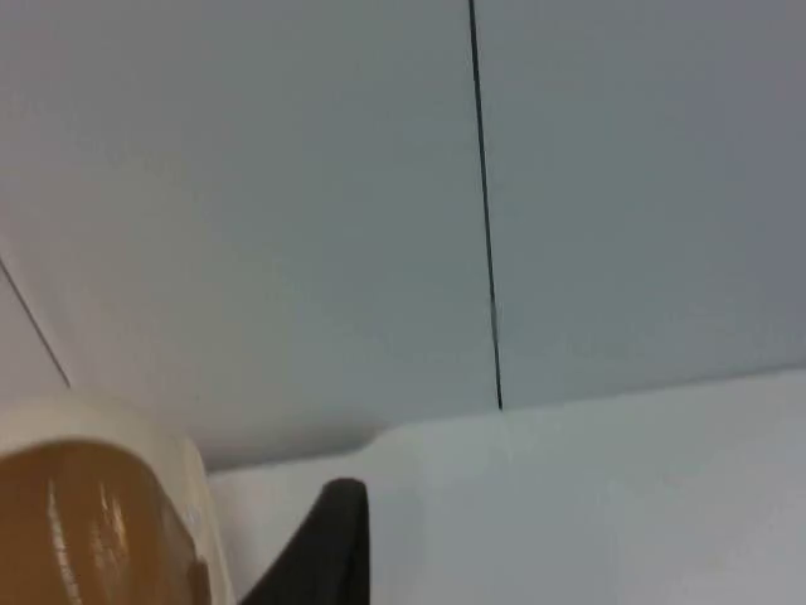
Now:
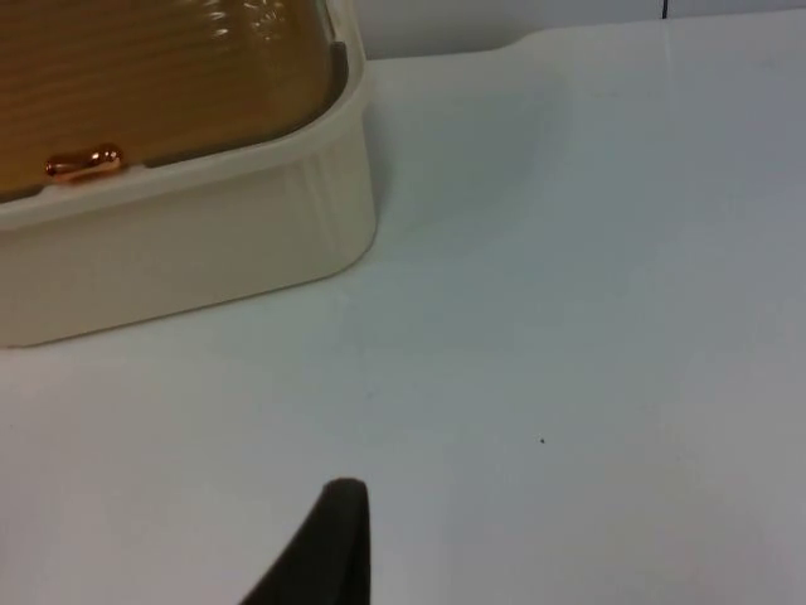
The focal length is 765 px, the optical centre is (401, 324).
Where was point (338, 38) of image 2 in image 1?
[198, 551]
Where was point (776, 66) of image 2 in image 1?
[604, 464]
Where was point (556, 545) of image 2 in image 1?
out of view
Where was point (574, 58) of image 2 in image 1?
[427, 458]
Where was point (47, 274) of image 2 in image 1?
out of view
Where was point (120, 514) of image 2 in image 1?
out of view
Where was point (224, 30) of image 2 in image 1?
out of view
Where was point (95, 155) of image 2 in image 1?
out of view
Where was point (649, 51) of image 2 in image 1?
[492, 447]
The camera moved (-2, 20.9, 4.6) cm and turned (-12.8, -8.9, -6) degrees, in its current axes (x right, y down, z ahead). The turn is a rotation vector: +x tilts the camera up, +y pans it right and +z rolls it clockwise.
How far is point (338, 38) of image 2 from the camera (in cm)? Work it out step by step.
Match in image 1: (198, 551)
Lens distortion: small
With the camera's turn undone = (198, 551) rotated by (12.8, 8.9, 6) degrees = (314, 355)
Disparity in y = 355 - 38 = 317 px
Pixels from centre = 355 - 324 = 31 px
Depth = (focal length · move down - pixels from centre · move ahead) / disparity = (765 · 20.9 - 31 · 4.6) / 317 = (15988.5 - 142.6) / 317 = 15845.9 / 317 = 50.0 cm
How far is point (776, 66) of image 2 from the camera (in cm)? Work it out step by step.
Match in image 1: (604, 464)
Lens distortion: small
With the camera's turn undone = (604, 464) rotated by (12.8, 8.9, 6) degrees = (725, 322)
Disparity in y = 322 - 66 = 256 px
Pixels from centre = 322 - 324 = -2 px
Depth = (focal length · move down - pixels from centre · move ahead) / disparity = (765 · 20.9 - (-2) · 4.6) / 256 = (15988.5 - (-9.2)) / 256 = 15997.7 / 256 = 62.5 cm
